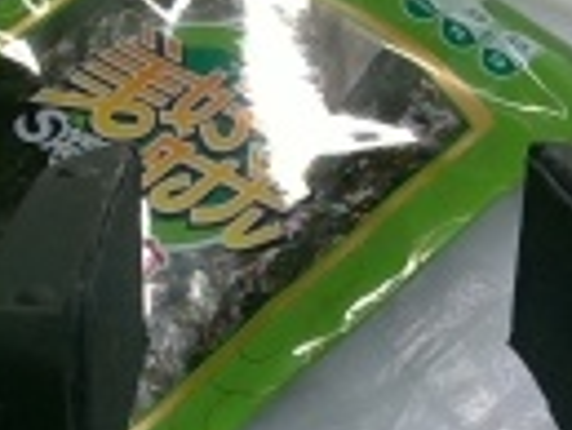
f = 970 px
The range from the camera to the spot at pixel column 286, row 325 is 15.5 centimeters.
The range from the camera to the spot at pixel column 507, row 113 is 16.7 centimeters.
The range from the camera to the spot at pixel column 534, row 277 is 10.1 centimeters.
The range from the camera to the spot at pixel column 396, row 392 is 16.7 centimeters.
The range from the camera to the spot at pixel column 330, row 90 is 17.7 centimeters.
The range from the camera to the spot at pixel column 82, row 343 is 7.5 centimeters.
